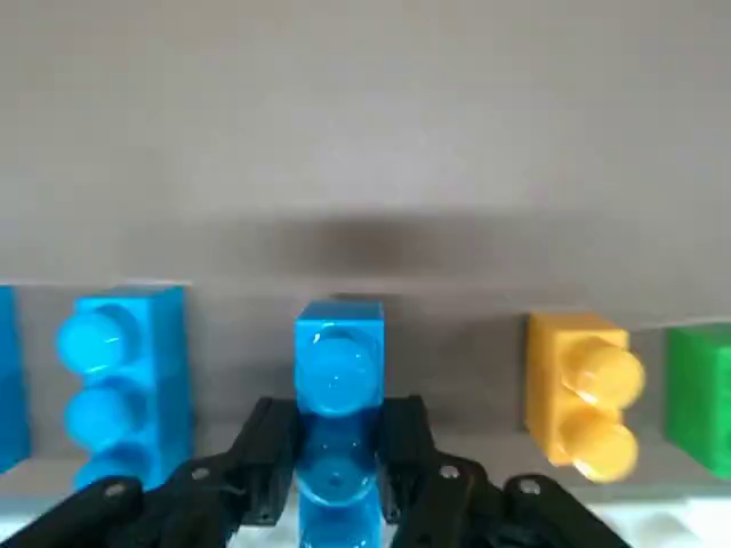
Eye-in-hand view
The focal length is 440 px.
Operator: 0.1 m: is the orange block at column 576, row 393 farther than that from the camera?
Robot: Yep
Operator: So how far away from us is the point at column 528, row 62 in this picture? [metres] Answer in a sentence.
Robot: The point at column 528, row 62 appears at a camera distance of 0.208 m.
Operator: If you stretched a string from the point at column 209, row 62 straight to the orange block at column 576, row 393, how long would it be? [metres] Answer in a sentence.
Robot: The Euclidean distance from the point at column 209, row 62 to the orange block at column 576, row 393 measures 0.224 m.
